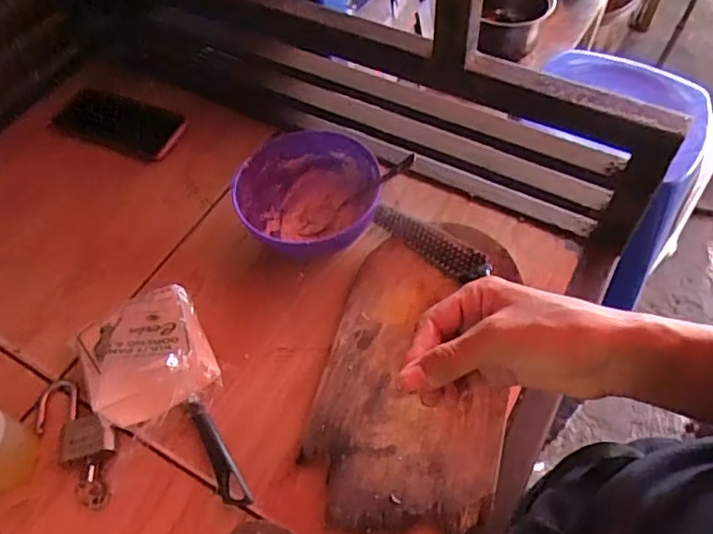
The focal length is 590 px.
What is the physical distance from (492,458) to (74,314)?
0.45 m

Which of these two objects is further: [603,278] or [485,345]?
[603,278]

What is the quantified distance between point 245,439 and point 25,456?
0.679 feet

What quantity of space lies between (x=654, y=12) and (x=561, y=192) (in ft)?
7.01

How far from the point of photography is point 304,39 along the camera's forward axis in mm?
635

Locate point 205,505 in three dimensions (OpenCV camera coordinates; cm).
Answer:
(-12.8, 20.4, 50.5)

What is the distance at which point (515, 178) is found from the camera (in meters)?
0.63

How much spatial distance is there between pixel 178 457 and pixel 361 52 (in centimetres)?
43.3

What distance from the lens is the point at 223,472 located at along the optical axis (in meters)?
0.51

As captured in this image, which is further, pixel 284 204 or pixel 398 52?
pixel 284 204

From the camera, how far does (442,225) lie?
0.64 meters

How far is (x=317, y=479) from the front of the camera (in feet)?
1.67

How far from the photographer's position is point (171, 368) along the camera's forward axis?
0.53 metres

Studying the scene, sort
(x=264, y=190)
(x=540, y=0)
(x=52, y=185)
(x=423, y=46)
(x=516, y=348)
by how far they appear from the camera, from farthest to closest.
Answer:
(x=540, y=0) > (x=52, y=185) > (x=264, y=190) > (x=423, y=46) > (x=516, y=348)

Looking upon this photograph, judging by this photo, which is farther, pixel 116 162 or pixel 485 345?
pixel 116 162

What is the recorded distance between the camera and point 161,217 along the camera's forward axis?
0.69 meters

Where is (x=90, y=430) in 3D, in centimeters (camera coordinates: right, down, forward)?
(-24.0, 14.8, 53.4)

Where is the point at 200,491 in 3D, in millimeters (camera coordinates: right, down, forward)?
(-135, 194, 512)

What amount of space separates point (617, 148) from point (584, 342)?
0.963 feet

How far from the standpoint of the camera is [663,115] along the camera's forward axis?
50.6 cm

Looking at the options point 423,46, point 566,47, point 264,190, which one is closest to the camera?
point 423,46

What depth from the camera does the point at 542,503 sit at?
41.2cm

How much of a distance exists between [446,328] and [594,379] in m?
0.09
